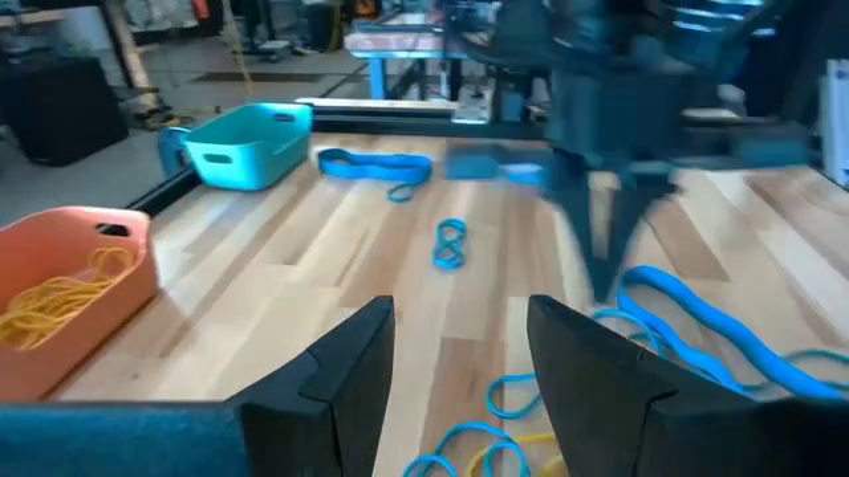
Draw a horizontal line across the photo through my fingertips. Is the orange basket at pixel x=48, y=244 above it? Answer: Yes.
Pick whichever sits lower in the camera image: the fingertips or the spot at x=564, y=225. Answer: The fingertips.
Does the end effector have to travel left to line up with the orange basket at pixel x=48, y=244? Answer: Yes.
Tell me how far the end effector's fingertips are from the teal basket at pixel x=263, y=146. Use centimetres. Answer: 41.5 centimeters.
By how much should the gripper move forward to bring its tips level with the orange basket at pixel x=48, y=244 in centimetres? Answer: 21.6 centimeters.
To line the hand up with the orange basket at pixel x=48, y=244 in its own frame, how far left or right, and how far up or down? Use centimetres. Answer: Left: 30.9 centimeters, down: 6.0 centimeters.
